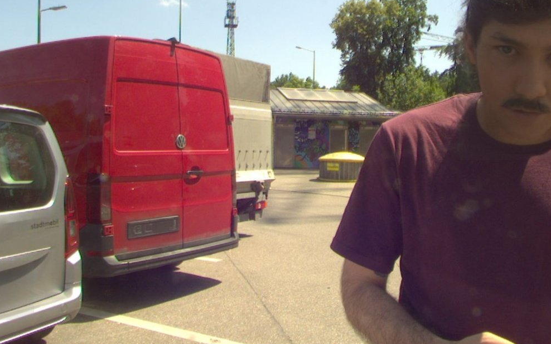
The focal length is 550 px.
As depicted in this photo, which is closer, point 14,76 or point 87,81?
point 87,81

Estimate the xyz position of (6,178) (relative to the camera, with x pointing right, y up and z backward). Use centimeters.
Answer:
(-224, -4, -427)

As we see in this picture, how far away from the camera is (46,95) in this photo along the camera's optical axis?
5.31m

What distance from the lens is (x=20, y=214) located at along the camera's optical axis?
3.54 meters

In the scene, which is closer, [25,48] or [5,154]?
[5,154]

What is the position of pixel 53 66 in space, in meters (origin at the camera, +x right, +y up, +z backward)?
(-2.33, 1.01, -5.29)

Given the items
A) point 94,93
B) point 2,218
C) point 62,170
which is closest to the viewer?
point 2,218

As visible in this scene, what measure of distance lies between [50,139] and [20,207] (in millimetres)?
526

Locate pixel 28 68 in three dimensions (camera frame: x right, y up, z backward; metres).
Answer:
(-2.70, 1.03, -5.53)

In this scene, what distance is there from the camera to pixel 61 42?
5283 millimetres

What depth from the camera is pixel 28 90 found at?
550cm

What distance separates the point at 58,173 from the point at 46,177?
3.5 inches

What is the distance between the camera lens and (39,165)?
12.6ft

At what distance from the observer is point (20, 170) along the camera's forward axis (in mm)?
3544

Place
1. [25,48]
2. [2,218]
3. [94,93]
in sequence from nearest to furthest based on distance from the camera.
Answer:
[2,218]
[94,93]
[25,48]

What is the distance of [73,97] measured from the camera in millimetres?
5069

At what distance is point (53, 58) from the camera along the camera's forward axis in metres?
5.31

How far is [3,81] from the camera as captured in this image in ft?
19.0

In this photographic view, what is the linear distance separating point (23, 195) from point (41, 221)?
24 centimetres

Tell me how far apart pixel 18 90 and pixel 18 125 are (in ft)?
7.42

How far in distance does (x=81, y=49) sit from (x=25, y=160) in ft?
5.86

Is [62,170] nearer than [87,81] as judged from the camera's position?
Yes

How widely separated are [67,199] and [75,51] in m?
1.79
